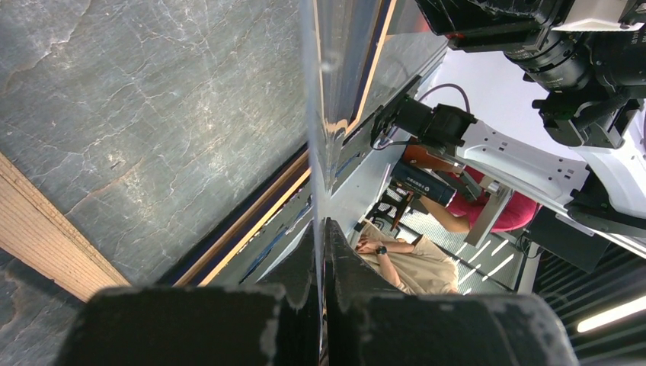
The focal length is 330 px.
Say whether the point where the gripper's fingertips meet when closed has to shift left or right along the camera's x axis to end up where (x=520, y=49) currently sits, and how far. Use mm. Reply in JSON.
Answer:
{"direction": "right", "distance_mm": 151}

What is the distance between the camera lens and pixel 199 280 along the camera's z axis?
0.961 feet

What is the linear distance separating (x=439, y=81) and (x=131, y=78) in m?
0.88

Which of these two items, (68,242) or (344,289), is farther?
(68,242)

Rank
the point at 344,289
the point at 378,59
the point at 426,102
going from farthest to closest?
the point at 426,102
the point at 378,59
the point at 344,289

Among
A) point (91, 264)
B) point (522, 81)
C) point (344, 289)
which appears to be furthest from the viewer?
point (522, 81)

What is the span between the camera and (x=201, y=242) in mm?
295

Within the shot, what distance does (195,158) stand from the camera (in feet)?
0.76

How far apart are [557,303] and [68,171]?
4.48m

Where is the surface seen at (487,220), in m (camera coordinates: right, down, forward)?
(0.578, 0.131, 1.191)

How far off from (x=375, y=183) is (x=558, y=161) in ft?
1.62

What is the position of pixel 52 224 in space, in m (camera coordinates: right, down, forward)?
(-0.135, 0.019, 0.159)

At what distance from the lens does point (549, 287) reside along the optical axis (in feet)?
12.42

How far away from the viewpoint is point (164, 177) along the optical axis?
21.3 cm

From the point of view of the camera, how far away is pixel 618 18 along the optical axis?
0.20 metres

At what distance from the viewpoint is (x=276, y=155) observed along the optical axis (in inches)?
13.19

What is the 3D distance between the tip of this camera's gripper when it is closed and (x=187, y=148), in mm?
122

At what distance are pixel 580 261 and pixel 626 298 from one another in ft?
8.68

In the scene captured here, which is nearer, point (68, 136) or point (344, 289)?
point (344, 289)

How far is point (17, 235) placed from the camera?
0.482 ft

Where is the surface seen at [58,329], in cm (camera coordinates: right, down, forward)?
(-16.7, 8.9, 20.3)

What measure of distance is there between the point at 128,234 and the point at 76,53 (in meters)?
0.12

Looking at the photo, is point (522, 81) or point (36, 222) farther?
point (522, 81)

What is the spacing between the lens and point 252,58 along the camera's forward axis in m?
0.23

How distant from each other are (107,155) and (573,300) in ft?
14.12

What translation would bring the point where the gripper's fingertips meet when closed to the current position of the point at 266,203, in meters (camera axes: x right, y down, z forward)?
(-0.063, 0.002, 0.196)

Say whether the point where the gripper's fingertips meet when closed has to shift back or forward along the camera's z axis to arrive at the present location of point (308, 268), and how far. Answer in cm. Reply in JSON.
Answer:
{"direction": "back", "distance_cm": 6.1}
